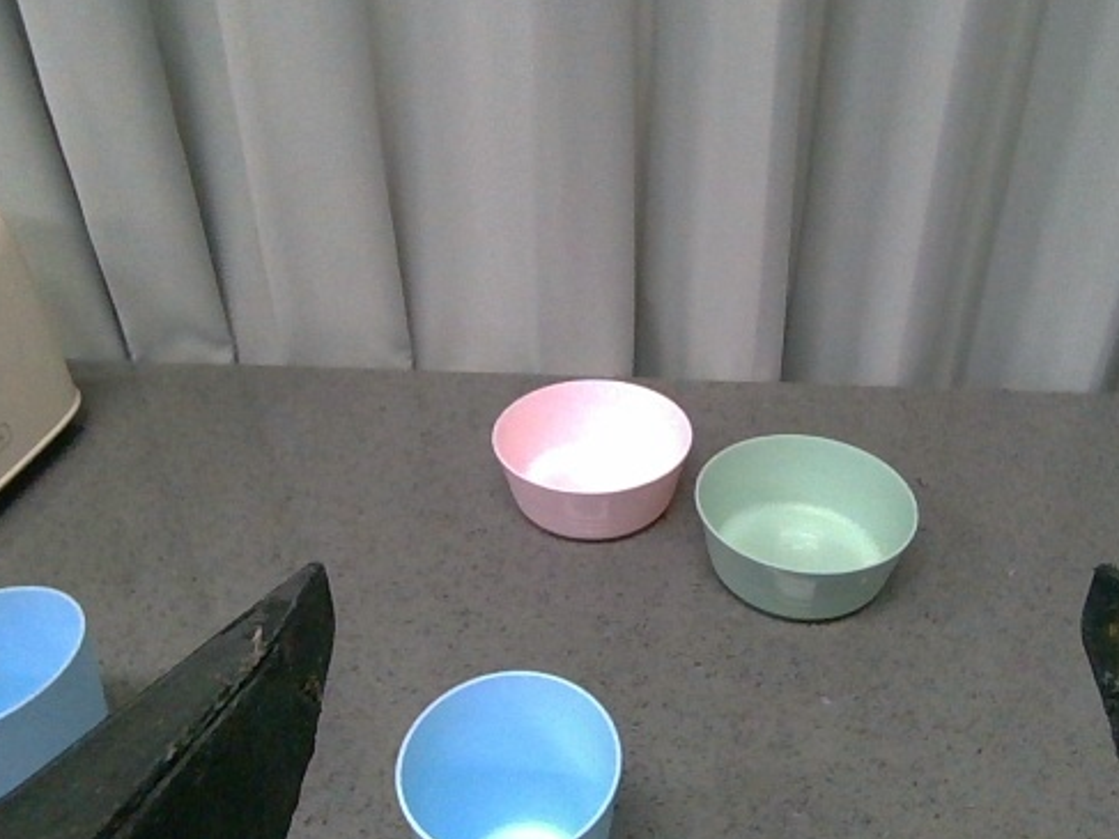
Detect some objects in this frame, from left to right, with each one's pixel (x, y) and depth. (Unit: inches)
1. pink bowl: [591, 458]; 23.8 in
2. green bowl: [800, 527]; 21.3 in

